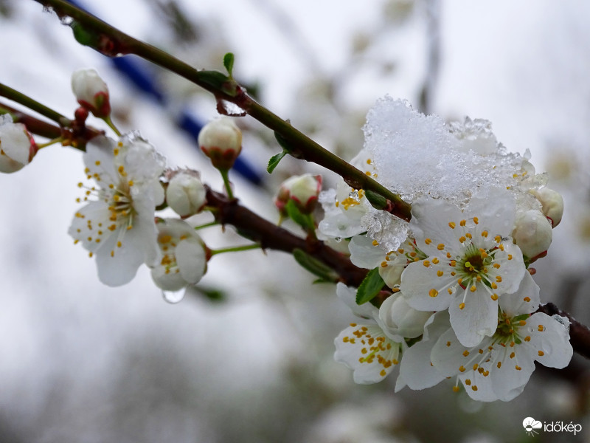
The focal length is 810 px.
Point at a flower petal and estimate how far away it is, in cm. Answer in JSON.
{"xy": [473, 316], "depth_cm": 12.3}
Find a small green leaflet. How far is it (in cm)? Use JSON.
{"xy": [369, 286], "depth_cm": 12.6}
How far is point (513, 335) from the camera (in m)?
0.130
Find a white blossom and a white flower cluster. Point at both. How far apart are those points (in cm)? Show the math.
White blossom: pixel (464, 261), depth ~ 13.1 cm
White flower cluster: pixel (448, 259), depth ~ 12.8 cm
Offset across the image ~ 0.3 cm
Depth offset = 13.1 - 12.8 = 0.3 cm
Straight-line distance = sqrt(offset across the image**2 + depth offset**2) = sqrt(0.3**2 + 0.3**2) = 0.4 cm
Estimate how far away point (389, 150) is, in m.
0.128
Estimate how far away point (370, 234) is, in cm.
12.4
